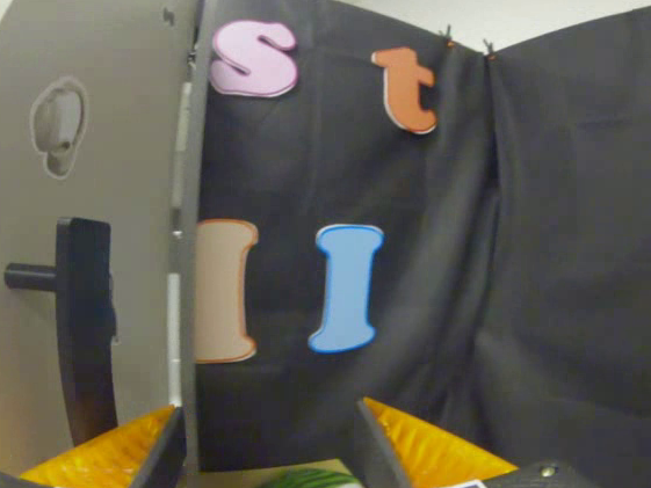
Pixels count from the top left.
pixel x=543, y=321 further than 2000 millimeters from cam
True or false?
False
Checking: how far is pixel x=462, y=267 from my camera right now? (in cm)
Approximately 91.7 centimeters
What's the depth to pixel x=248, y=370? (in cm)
Approximately 71.3 centimeters
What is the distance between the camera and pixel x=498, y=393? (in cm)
Approximately 85.7 centimeters
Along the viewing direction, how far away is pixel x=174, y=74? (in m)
Approximately 0.296 meters
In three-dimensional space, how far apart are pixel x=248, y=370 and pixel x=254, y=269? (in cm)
Approximately 24.1 centimeters
